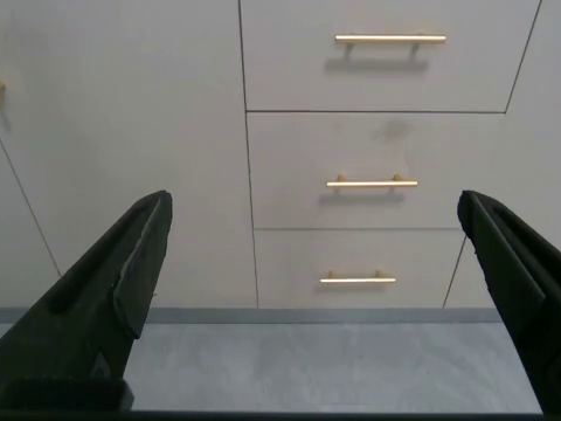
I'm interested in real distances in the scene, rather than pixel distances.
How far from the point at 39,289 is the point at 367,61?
0.810 m

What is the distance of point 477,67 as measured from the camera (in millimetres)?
548

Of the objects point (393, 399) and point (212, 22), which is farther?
point (393, 399)

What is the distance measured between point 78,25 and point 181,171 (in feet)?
0.822

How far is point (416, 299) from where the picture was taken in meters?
0.850

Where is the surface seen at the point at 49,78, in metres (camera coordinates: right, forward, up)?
(-0.339, 0.565, 0.193)

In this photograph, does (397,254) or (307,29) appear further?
(397,254)

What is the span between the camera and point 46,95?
1.900ft

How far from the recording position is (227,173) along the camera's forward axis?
25.68 inches

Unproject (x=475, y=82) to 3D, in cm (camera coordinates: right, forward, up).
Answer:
(29.0, 56.0, 19.1)

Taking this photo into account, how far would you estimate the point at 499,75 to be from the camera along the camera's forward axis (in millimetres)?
554

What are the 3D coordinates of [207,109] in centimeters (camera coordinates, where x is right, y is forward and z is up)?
(-11.1, 58.6, 15.5)

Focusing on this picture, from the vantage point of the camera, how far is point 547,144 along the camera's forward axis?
24.27 inches

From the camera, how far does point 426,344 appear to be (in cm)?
82.0

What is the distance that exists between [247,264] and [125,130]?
1.111ft

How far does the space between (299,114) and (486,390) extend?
645 millimetres

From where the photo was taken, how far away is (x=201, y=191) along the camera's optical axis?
67.4cm

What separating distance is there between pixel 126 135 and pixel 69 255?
1.045ft

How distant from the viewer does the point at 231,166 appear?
64.3cm

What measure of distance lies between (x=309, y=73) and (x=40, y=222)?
0.568 metres
